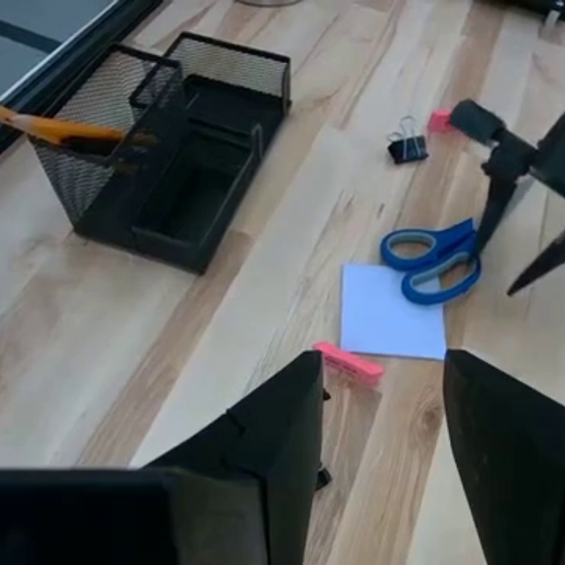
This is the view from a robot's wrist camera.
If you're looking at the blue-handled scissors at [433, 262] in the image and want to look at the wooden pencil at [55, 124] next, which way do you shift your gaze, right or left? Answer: Left
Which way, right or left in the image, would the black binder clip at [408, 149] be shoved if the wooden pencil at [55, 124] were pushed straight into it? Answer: Right
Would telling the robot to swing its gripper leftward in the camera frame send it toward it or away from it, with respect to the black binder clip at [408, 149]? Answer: Away from it
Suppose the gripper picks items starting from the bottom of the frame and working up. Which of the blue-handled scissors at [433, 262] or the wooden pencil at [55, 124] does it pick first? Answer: The blue-handled scissors
